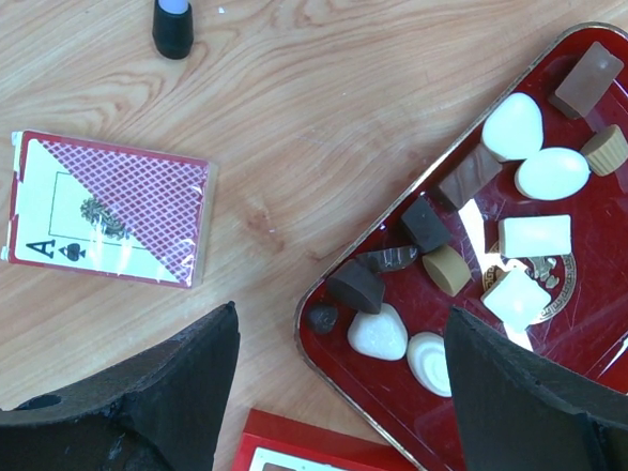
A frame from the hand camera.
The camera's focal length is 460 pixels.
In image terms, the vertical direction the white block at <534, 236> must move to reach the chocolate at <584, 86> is up.
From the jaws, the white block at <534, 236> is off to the right as seen in the photo.
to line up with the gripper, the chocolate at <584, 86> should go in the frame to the left.
